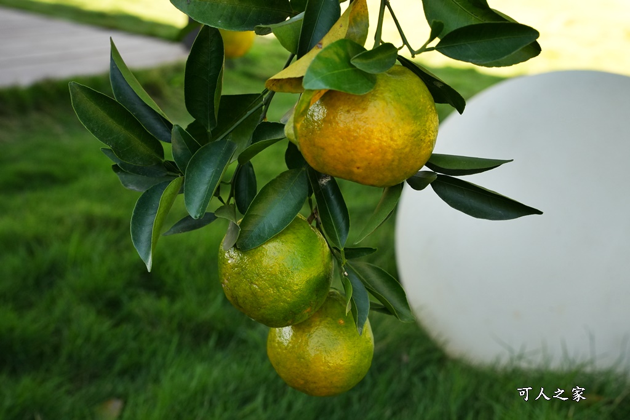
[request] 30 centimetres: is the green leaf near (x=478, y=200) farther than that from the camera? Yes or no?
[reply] yes
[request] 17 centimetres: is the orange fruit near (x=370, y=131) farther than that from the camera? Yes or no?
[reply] yes
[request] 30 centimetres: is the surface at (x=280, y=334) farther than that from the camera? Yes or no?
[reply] yes
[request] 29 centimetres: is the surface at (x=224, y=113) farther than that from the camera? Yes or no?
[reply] yes
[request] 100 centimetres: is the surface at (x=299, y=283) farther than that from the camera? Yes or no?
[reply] no
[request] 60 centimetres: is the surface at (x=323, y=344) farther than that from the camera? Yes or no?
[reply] no
